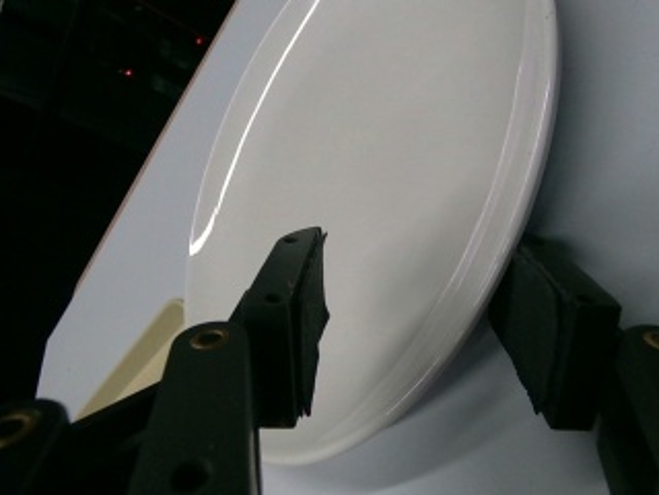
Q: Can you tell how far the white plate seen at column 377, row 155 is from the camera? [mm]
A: 157 mm
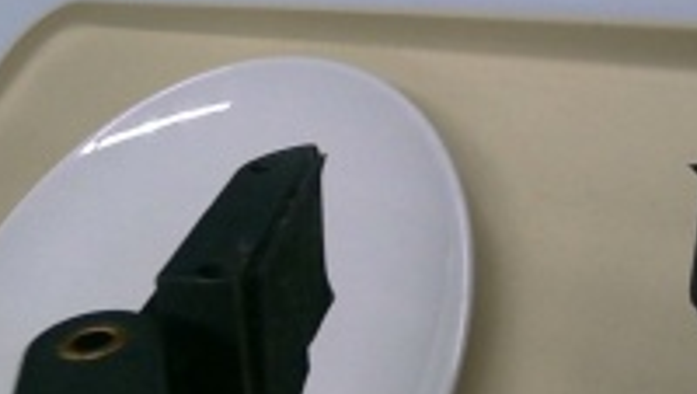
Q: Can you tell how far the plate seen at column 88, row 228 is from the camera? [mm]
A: 300 mm
